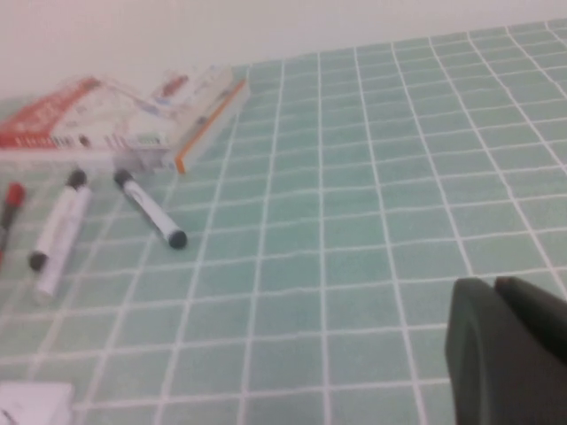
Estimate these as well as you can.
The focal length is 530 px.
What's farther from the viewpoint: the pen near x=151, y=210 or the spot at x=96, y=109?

My answer is the spot at x=96, y=109.

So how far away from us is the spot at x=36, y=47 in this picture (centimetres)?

Around 78.1 centimetres.

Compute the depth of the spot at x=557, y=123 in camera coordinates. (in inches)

Looks like 19.2 inches.

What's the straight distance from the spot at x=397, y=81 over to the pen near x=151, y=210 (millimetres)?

Best guess: 332 millimetres.

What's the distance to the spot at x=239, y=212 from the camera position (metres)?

0.462 metres or so.

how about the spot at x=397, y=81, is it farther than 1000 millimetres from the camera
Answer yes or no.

no

